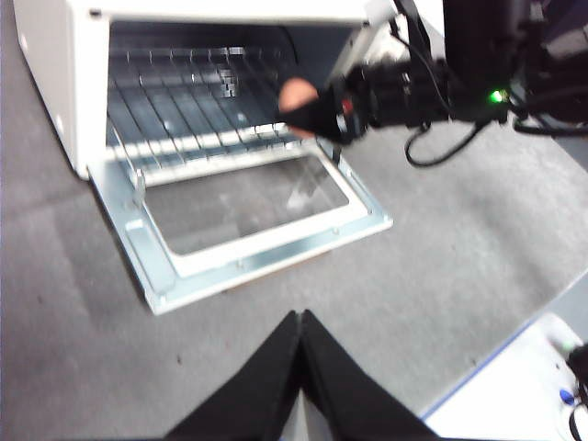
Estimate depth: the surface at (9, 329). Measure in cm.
32.3cm
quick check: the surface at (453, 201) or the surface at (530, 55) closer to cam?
The surface at (530, 55)
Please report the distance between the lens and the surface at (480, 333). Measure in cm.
50.2cm
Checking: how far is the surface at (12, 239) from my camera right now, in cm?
36.4cm
